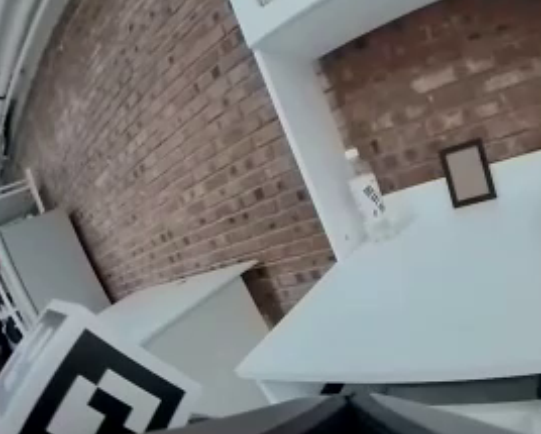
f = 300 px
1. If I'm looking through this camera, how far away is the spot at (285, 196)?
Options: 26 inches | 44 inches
44 inches
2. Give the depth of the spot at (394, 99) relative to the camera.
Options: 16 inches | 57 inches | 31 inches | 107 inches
31 inches
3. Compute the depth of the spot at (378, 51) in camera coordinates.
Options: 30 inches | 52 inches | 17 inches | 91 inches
30 inches
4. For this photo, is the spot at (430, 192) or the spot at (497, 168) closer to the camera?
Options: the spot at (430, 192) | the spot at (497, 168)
the spot at (497, 168)
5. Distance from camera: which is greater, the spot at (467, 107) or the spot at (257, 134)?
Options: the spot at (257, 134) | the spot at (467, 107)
the spot at (257, 134)
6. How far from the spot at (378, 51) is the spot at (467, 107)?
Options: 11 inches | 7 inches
11 inches
